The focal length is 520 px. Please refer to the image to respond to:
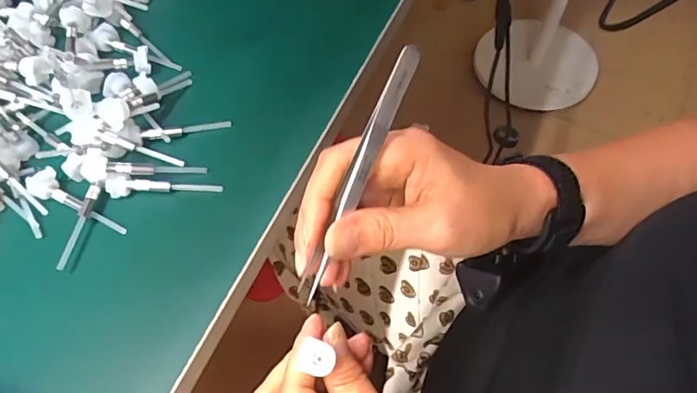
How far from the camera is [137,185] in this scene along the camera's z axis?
313mm

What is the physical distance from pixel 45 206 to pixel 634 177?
0.367 meters

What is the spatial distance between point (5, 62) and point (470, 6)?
1.244 meters

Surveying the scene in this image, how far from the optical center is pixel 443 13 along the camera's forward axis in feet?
4.480

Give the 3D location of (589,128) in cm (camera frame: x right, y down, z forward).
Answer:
(57.1, -16.1, 123.2)

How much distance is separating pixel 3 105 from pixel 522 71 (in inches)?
45.22

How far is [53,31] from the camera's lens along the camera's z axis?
1.263ft

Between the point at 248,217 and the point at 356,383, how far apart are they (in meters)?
0.113

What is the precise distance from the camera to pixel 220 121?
344 millimetres

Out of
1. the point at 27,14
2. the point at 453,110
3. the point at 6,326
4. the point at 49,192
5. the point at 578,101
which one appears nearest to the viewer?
the point at 6,326

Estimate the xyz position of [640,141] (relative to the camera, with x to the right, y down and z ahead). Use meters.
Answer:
(0.205, -0.039, 0.365)

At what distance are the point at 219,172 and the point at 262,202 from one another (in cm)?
3.5

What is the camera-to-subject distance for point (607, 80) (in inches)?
51.24

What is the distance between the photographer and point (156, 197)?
315 millimetres

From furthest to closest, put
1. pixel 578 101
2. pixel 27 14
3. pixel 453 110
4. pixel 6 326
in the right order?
pixel 453 110 → pixel 578 101 → pixel 27 14 → pixel 6 326

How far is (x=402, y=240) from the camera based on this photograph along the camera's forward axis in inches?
9.86

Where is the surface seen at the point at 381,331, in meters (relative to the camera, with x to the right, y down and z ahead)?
(0.035, 0.141, 0.543)

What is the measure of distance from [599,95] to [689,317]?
114.4 cm

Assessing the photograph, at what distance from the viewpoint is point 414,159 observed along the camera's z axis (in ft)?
0.848

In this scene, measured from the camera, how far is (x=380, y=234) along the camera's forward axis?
0.814ft

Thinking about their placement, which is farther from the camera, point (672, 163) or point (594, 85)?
point (594, 85)

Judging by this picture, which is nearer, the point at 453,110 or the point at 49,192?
the point at 49,192

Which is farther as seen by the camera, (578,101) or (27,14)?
(578,101)
